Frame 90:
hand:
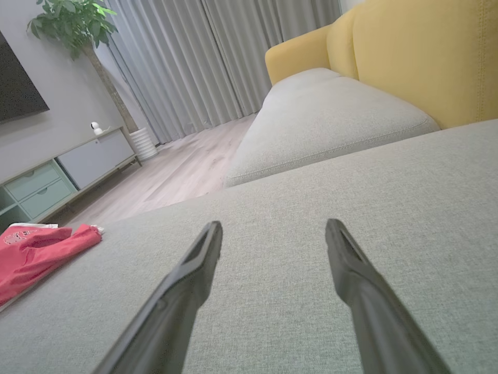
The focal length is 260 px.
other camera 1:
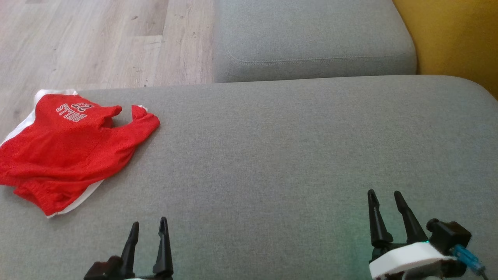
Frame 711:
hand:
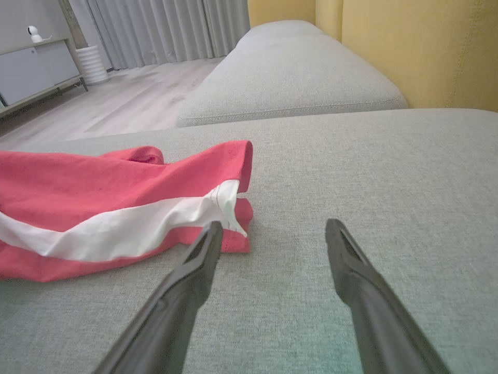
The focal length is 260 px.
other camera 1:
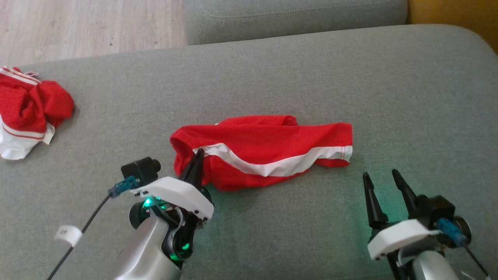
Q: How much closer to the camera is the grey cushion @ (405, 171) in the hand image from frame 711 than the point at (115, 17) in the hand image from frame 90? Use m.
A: 3.37
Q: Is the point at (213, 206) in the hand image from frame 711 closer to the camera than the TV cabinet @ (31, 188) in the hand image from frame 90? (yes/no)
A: Yes.
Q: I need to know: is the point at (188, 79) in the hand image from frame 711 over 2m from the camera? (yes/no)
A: Yes.
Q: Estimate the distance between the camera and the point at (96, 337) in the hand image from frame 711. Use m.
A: 0.15
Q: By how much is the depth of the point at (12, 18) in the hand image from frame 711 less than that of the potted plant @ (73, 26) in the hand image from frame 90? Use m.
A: 0.41
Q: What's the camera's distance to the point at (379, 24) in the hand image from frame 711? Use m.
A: 0.78
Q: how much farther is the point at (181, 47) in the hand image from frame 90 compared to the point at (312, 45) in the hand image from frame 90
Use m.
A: 1.12
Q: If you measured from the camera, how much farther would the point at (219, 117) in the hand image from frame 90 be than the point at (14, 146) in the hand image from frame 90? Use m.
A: 1.68
